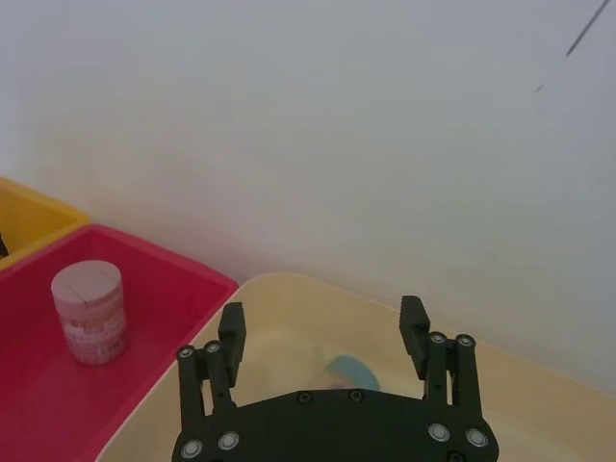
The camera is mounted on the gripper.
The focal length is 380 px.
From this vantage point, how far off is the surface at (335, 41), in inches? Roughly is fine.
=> 12
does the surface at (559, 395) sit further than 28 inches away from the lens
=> No.
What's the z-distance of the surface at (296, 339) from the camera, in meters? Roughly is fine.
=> 0.38
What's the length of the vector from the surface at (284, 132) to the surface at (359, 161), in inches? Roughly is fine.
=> 3
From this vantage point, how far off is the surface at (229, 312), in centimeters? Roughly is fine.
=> 17
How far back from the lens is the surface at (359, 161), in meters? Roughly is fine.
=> 0.34
